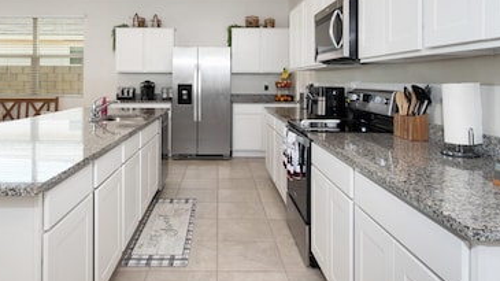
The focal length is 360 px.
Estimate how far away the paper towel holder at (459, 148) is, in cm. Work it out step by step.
Endpoints: (442, 144), (480, 144)
Physical size ≈ 16.5 cm
Size in pixels = 480 - 442 = 38 px
Distance from the camera = focal length · physical size / size in pixels = 360 · 16.5 / 38 = 156.3 cm
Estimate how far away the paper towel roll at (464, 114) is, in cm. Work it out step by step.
Endpoints: (460, 82), (463, 145)
Physical size ≈ 26.5 cm
Size in pixels = √((463 - 460)² + (145 - 82)²) = 63 px
Distance from the camera = focal length · physical size / size in pixels = 360 · 26.5 / 63 = 151.4 cm
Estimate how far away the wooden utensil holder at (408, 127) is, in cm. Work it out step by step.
Endpoints: (392, 127), (429, 127)
Physical size ≈ 19.7 cm
Size in pixels = 429 - 392 = 37 px
Distance from the camera = focal length · physical size / size in pixels = 360 · 19.7 / 37 = 191.7 cm
